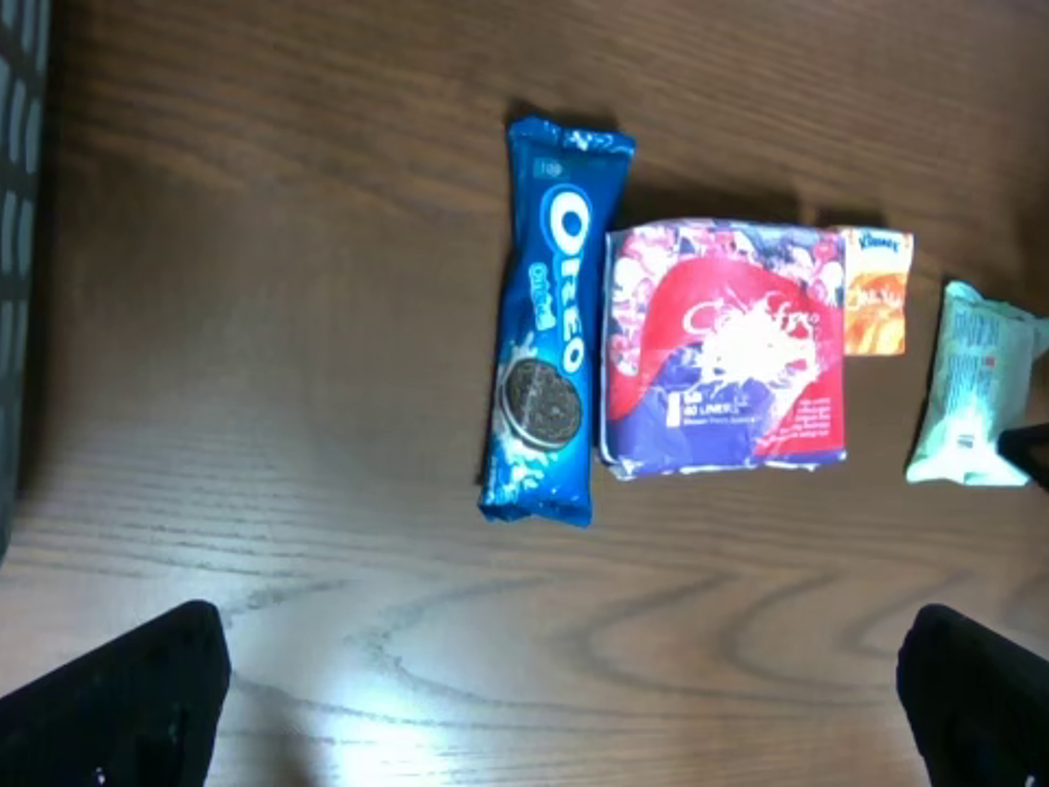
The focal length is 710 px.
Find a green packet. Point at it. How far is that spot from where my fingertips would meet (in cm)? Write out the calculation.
Where the fingertips would meet: at (551, 646), depth ≈ 9.5 cm
Green packet: at (993, 342), depth ≈ 45.5 cm
Forward = object depth - fingertip depth = 45.5 - 9.5 = 36.0 cm
Right of the fingertips ≈ 28.2 cm
Down from the fingertips ≈ -6.8 cm
Distance = sqrt(forward^2 + right^2 + down^2) = sqrt(36.0^2 + 28.2^2 + (-6.8)^2) = 46.2 cm
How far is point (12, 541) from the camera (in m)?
0.301
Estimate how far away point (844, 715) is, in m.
0.466
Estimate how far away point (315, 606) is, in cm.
34.6
